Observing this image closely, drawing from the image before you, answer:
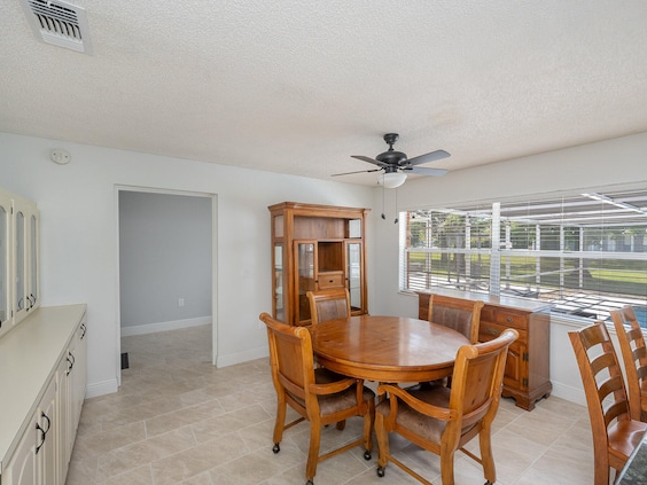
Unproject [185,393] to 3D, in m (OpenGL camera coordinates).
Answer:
(-1.35, -1.49, -3.17)

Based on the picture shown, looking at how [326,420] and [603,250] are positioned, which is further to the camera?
[603,250]

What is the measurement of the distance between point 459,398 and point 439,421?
299 millimetres

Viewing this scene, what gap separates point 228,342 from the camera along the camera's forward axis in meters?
3.91

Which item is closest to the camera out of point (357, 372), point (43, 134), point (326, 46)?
point (326, 46)

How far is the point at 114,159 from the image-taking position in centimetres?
324

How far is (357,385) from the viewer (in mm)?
2112

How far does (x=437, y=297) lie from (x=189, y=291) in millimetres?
4245

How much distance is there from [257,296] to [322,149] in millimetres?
2039

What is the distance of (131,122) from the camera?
2.53m

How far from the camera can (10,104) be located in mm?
2230

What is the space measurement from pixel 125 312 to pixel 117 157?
9.14 ft

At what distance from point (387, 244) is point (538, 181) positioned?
7.43 ft

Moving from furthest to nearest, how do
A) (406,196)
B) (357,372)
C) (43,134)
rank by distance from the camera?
(406,196) → (43,134) → (357,372)

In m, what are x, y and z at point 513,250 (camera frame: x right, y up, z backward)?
(2.16, -0.09, -3.64)

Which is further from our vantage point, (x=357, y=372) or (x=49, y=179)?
(x=49, y=179)

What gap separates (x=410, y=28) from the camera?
4.58ft

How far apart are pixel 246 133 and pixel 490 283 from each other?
323 centimetres

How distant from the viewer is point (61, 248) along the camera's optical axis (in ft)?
9.87

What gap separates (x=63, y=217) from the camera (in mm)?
3018

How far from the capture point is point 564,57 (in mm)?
1615

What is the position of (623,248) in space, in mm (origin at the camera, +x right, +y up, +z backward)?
(2676, -53, -2841)
